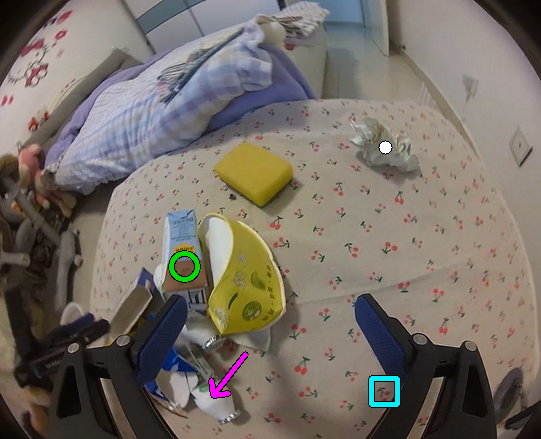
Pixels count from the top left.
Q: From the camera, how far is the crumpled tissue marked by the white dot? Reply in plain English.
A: From the viewpoint of this photo, the crumpled tissue marked by the white dot is 7.7 inches away.
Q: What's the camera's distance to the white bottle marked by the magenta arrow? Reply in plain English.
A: Relative to the camera, the white bottle marked by the magenta arrow sits at a depth of 5.7 inches.
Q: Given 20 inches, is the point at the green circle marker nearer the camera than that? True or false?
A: true
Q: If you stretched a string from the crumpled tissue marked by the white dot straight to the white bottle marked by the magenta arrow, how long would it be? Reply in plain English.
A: The direct distance between the crumpled tissue marked by the white dot and the white bottle marked by the magenta arrow works out to 12.2 inches.
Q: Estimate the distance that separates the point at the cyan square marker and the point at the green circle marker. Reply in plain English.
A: The point at the green circle marker lies at a distance from the point at the cyan square marker of about 8.6 inches.
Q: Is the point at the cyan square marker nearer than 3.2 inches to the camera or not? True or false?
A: false
